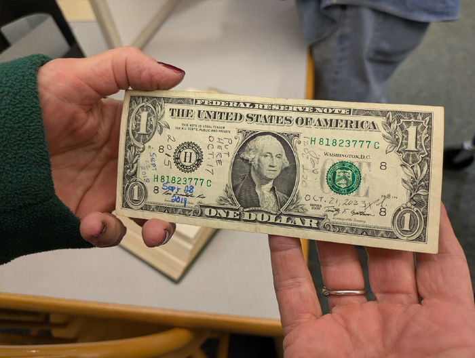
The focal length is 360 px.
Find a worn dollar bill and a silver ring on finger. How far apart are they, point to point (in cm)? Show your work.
Worn dollar bill: at (284, 167), depth: about 17.2 cm
Silver ring on finger: at (343, 292), depth: about 16.8 cm
Offset across the image: about 6.5 cm
Depth offset = 17.2 - 16.8 = 0.4 cm
Total distance = sqrt(offset across the image^2 + depth offset^2) = sqrt(6.5^2 + 0.4^2) = 6.5 cm
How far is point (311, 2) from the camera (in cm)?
24.1
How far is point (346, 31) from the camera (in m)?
0.24
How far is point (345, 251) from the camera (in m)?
0.18
